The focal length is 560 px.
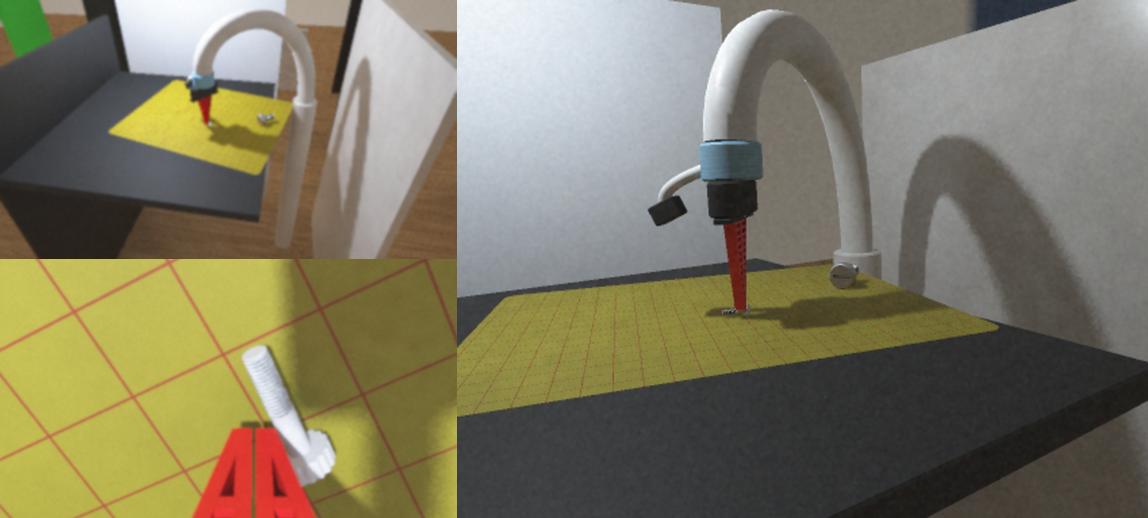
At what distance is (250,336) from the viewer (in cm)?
12.8

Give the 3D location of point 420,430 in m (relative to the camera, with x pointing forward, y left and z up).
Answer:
(0.138, -0.048, -0.010)

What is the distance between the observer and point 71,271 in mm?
122

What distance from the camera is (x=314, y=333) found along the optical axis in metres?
0.13

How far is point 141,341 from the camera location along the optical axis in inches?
5.08

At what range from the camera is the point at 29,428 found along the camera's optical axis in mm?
142

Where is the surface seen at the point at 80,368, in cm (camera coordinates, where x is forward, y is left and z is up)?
(13.3, 3.5, 0.5)

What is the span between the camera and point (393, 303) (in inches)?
4.82

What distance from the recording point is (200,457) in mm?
144

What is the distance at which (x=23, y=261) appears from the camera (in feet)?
0.40

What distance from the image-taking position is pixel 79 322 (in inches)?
5.01
